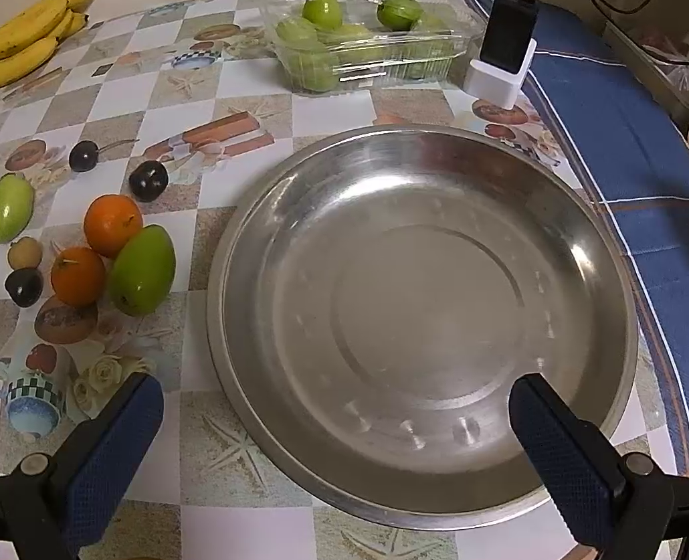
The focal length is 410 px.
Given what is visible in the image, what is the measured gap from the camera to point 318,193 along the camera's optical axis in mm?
252

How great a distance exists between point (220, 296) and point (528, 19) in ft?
0.989

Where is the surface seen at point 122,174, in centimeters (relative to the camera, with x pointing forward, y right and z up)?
(27.6, -17.2, 8.0)

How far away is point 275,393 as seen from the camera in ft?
0.643

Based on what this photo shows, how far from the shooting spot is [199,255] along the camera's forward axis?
9.59 inches

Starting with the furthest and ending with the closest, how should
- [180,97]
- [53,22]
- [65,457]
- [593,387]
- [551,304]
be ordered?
[53,22] → [180,97] → [551,304] → [593,387] → [65,457]

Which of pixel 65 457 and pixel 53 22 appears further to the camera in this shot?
pixel 53 22

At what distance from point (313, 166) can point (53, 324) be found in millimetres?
199

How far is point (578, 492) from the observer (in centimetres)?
6.8

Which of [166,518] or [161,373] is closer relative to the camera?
[166,518]

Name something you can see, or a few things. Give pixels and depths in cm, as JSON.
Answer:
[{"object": "empty steel plate", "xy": [421, 307], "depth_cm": 22.9}, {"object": "charger", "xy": [503, 61], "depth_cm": 29.5}]

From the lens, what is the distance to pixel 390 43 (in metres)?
0.291

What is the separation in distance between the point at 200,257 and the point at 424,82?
0.809 feet

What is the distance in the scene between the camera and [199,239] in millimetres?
249

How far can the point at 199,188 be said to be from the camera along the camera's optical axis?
26.9 cm

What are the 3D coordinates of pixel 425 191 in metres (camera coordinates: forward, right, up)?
(0.266, 0.054, 0.058)

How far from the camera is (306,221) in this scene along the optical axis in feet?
0.820

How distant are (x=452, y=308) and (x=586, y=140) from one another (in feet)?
0.727
